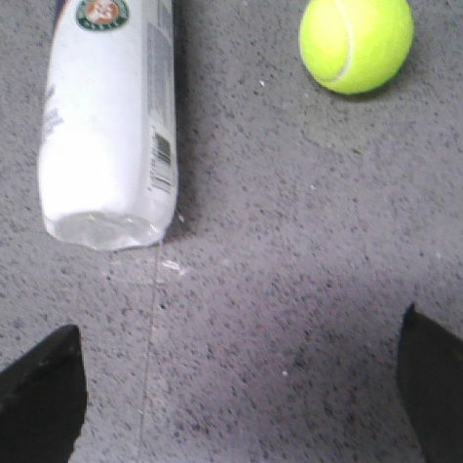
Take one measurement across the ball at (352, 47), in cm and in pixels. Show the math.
Actual size ≈ 6.3 cm
Edges: (300, 47), (409, 47)
Apparent size = 409 - 300 = 109 px
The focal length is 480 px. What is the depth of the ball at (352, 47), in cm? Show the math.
Depth = focal length · actual size / apparent size = 480 · 6.3 / 109 = 27.7 cm
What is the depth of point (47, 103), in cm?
26.2
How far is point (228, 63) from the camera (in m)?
0.34
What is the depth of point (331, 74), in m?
0.29
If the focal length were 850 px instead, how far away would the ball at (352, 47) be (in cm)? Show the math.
Depth = focal length · actual size / apparent size = 850 · 6.3 / 109 = 49.1 cm
